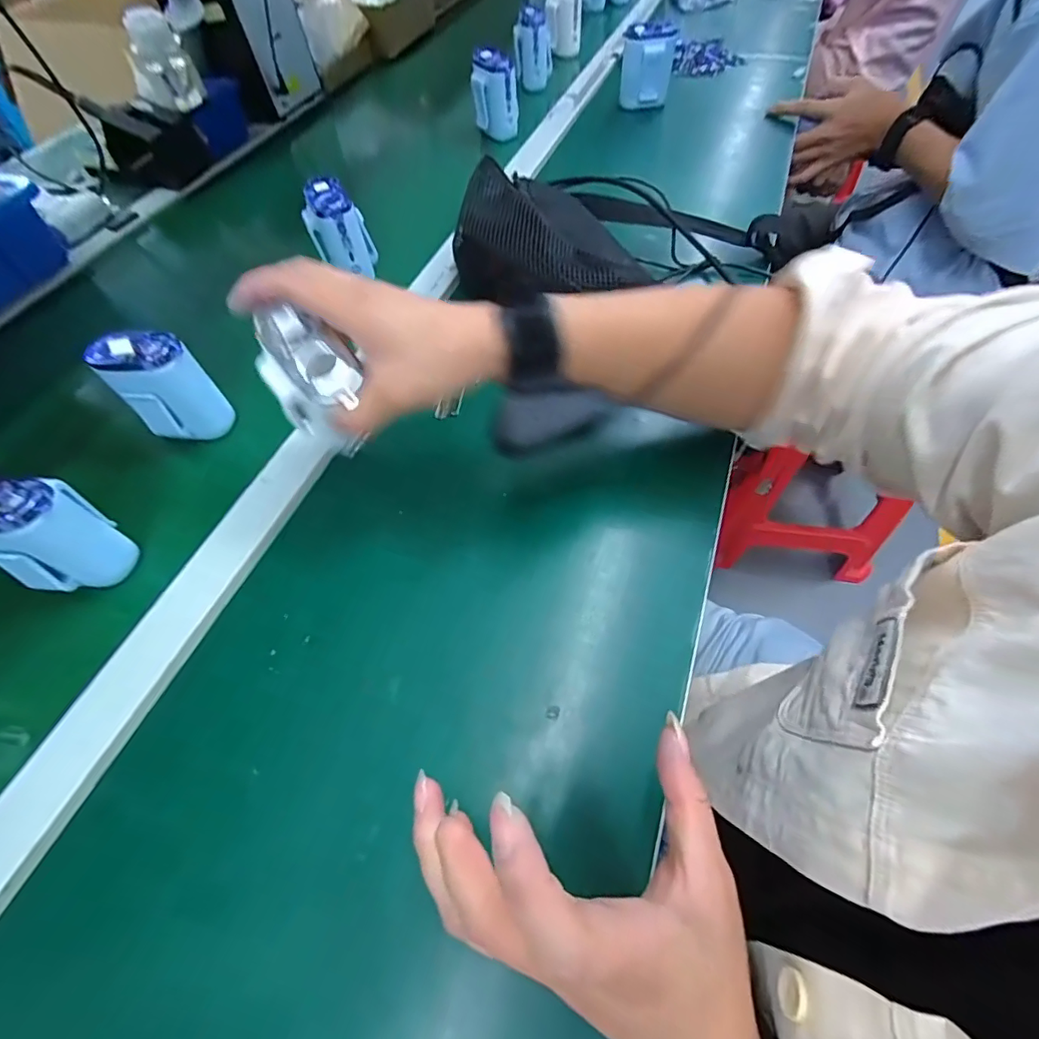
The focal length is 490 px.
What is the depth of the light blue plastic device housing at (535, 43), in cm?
76.1
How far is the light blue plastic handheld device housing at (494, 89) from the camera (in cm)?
67.1
